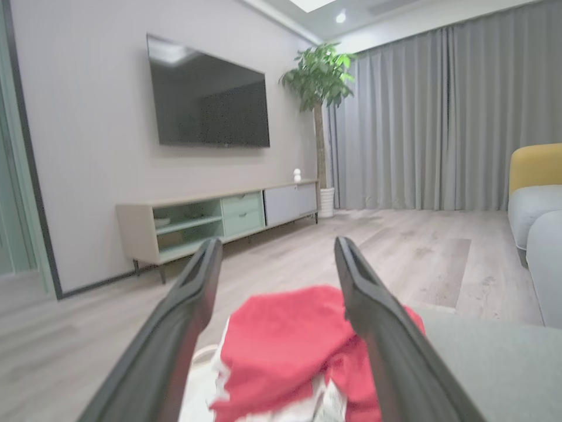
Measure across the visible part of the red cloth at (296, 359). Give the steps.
Actual size ≈ 12.6 cm
Edge pixels: (296, 291), (296, 400)
Apparent size = 400 - 291 = 109 px
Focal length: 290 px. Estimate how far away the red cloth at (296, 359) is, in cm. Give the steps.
Depth = focal length · actual size / apparent size = 290 · 12.6 / 109 = 33.5 cm
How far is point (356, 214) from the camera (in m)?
3.522
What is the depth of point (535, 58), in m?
2.653
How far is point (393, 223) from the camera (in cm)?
286.6
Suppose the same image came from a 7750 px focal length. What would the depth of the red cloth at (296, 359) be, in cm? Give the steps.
Depth = focal length · actual size / apparent size = 7750 · 12.6 / 109 = 895.9 cm
